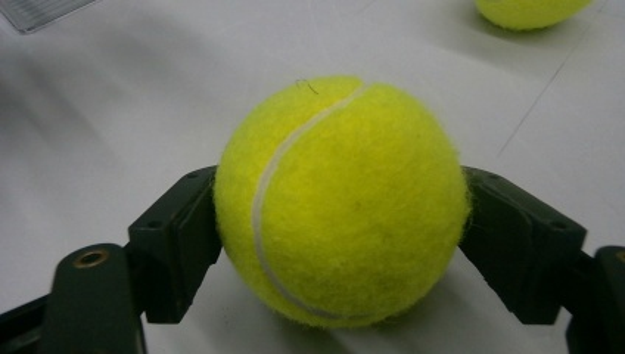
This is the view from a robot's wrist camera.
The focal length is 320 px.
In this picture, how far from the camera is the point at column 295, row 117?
6.2 centimeters
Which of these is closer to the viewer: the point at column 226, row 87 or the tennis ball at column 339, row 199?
The tennis ball at column 339, row 199
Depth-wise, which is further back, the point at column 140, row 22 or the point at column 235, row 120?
The point at column 140, row 22
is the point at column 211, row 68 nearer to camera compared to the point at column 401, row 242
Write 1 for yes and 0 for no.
0
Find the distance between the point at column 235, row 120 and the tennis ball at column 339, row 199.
11.6 centimeters
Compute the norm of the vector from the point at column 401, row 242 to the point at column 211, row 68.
16.8 centimeters
